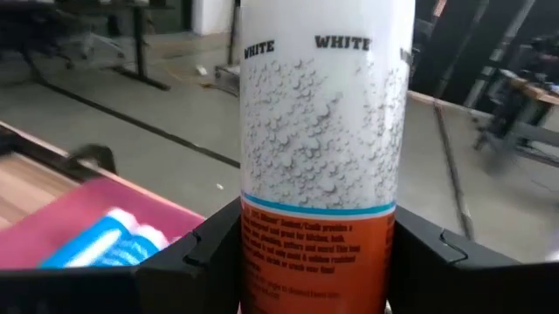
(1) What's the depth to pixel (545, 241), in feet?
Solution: 6.7 feet
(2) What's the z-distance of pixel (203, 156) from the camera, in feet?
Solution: 6.7 feet
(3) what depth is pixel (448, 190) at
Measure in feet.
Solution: 7.8 feet
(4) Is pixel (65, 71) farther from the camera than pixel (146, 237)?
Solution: Yes
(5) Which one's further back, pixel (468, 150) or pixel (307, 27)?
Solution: Pixel (468, 150)
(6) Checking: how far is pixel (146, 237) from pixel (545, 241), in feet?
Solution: 9.0 feet
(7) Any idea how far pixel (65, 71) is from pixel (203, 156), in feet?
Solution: 6.3 feet
